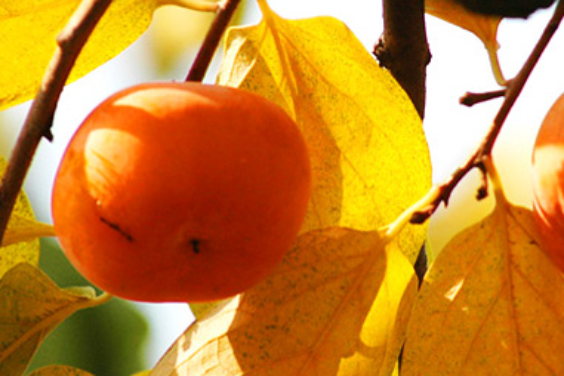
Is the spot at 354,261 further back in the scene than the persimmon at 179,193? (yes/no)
Yes.

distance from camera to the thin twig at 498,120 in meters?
0.468 m.

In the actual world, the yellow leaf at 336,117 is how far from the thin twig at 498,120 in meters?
0.064 m.

